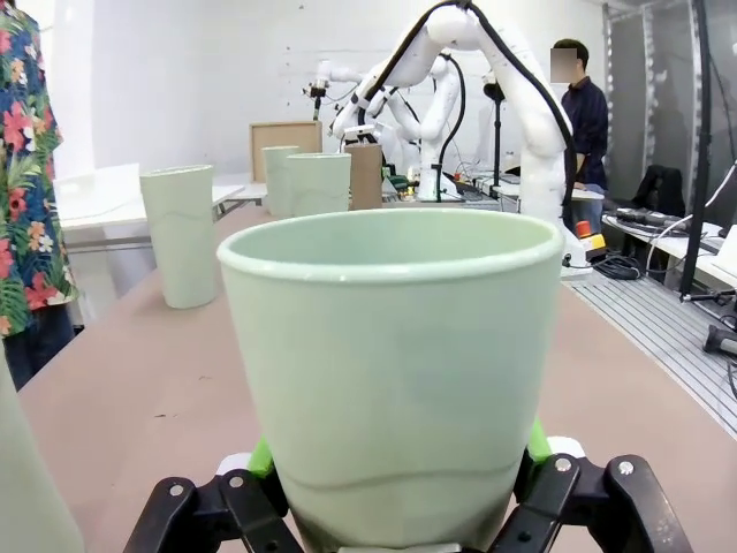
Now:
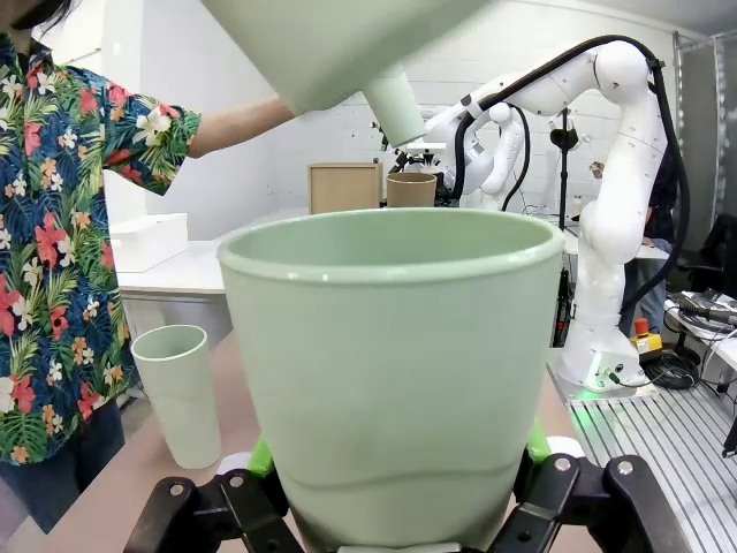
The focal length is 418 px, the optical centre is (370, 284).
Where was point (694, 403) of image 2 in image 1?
[643, 288]
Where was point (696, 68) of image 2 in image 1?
[625, 36]
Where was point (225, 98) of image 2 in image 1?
[166, 65]
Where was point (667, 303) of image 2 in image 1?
[605, 217]
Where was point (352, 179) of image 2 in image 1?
[293, 135]
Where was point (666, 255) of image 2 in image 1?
[600, 196]
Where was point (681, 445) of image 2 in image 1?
[638, 313]
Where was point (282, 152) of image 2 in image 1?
[219, 122]
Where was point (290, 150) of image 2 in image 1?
[227, 120]
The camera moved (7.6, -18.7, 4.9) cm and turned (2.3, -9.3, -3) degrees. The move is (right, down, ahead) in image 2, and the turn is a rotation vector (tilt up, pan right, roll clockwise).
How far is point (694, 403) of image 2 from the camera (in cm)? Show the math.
In image 1: (643, 288)
Lens distortion: too large to triangulate
Depth by eye ≈ 71.2 cm
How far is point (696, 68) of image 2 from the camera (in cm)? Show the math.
In image 1: (625, 36)
Lens distortion: too large to triangulate
Depth by eye ≈ 267.0 cm
